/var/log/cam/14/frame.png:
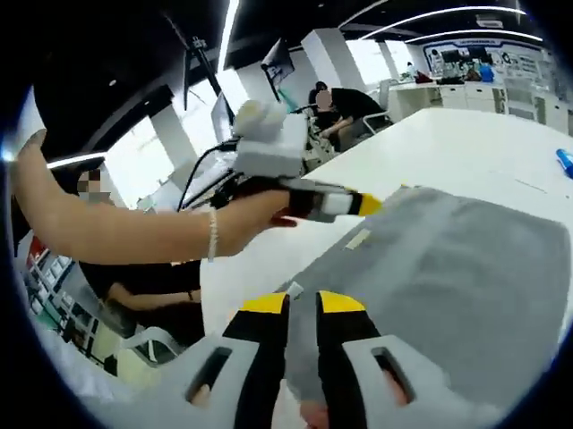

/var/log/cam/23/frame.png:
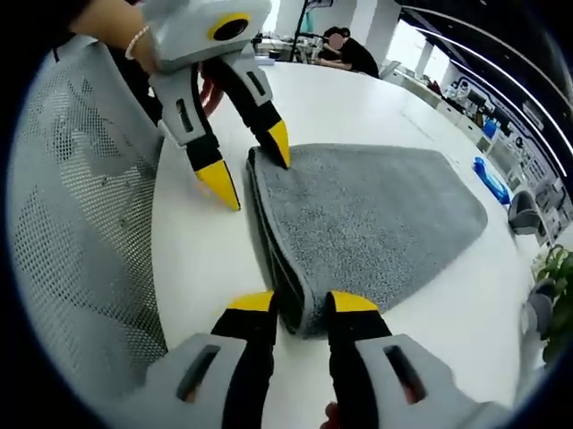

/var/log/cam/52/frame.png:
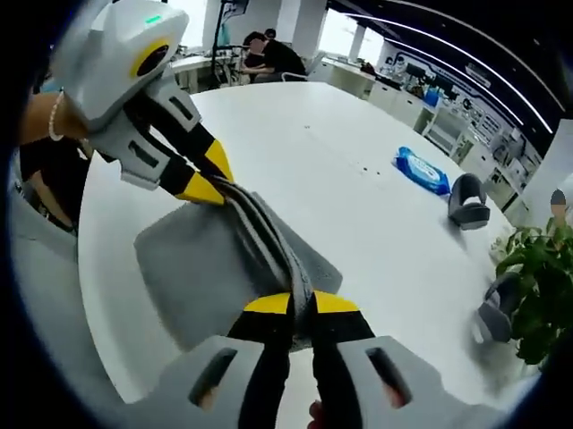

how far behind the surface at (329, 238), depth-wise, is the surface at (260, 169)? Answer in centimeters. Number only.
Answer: 6.9
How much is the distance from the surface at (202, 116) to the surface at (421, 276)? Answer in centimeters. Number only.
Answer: 63.1
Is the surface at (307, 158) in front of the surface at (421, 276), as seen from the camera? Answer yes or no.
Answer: No.
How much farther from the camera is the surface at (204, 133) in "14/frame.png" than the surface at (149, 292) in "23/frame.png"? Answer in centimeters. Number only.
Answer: 377.1
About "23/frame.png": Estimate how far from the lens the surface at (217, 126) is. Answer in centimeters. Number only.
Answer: 23.4
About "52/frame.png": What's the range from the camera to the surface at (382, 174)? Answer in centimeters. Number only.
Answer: 39.4
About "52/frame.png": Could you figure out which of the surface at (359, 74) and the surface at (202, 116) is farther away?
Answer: surface at (359, 74)
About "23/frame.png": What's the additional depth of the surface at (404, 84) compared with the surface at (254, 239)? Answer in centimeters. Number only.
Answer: 212.9
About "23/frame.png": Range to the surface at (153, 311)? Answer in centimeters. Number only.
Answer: 9.4
